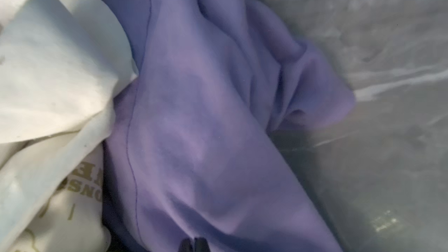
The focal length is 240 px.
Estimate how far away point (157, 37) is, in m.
0.118
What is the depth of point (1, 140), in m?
0.097
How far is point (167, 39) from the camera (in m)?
0.112
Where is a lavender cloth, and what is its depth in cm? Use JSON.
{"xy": [231, 81], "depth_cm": 9.4}
